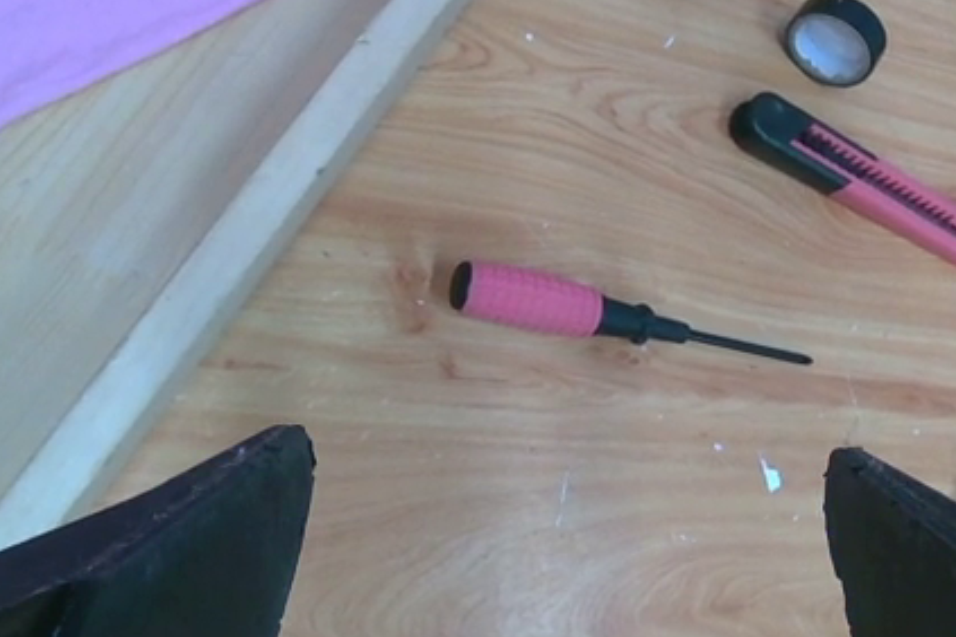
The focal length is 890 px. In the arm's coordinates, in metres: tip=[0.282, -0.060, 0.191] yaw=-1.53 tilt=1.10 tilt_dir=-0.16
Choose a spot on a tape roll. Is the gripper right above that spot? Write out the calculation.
Tape roll: pixel (837, 32)
Going straight down, the gripper lands at: (391, 482)
Error right in the image: about 0.174 m
Error up in the image: about 0.196 m
Image right, in the arm's axes = (cos(yaw), sin(yaw)) = (cos(-1.53), sin(-1.53)) = (0.041, -0.999)
Image up, in the arm's axes = (-sin(yaw), cos(yaw)) = (0.999, 0.041)
Move = error right * image right + error up * image up = 0.174 * (0.041, -0.999) + 0.196 * (0.999, 0.041) = (0.203, -0.166) m
New position = tip + move = (0.282, -0.060) + (0.203, -0.166) = (0.485, -0.226) m
Distance to move = sqrt(0.203^2 + (-0.166)^2) = 0.262 m
Lined up (within 0.02 m)? 0.262 >= 0.02, so no
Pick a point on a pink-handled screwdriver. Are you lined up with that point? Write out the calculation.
Pink-handled screwdriver: pixel (516, 297)
Going straight down, the gripper lands at: (391, 482)
Error right in the image: about 0.038 m
Error up in the image: about 0.068 m
Image right, in the arm's axes = (cos(yaw), sin(yaw)) = (cos(-1.53), sin(-1.53)) = (0.041, -0.999)
Image up, in the arm's axes = (-sin(yaw), cos(yaw)) = (0.999, 0.041)
Move = error right * image right + error up * image up = 0.038 * (0.041, -0.999) + 0.068 * (0.999, 0.041) = (0.069, -0.035) m
New position = tip + move = (0.282, -0.060) + (0.069, -0.035) = (0.351, -0.095) m
Distance to move = sqrt(0.069^2 + (-0.035)^2) = 0.077 m
Lined up (within 0.02 m)? 0.077 >= 0.02, so no
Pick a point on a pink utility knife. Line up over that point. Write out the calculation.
Pink utility knife: pixel (783, 134)
Going straight down, the gripper lands at: (391, 482)
Error right in the image: about 0.153 m
Error up in the image: about 0.151 m
Image right, in the arm's axes = (cos(yaw), sin(yaw)) = (cos(-1.53), sin(-1.53)) = (0.041, -0.999)
Image up, in the arm's axes = (-sin(yaw), cos(yaw)) = (0.999, 0.041)
Move = error right * image right + error up * image up = 0.153 * (0.041, -0.999) + 0.151 * (0.999, 0.041) = (0.157, -0.147) m
New position = tip + move = (0.282, -0.060) + (0.157, -0.147) = (0.439, -0.207) m
Distance to move = sqrt(0.157^2 + (-0.147)^2) = 0.215 m
Lined up before moving (within 0.02 m)? 0.215 >= 0.02, so no
